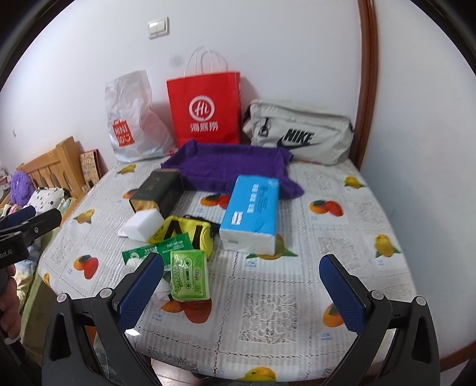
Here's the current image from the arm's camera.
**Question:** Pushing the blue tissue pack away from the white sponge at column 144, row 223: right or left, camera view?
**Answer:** right

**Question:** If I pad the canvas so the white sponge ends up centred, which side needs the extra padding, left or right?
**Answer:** left

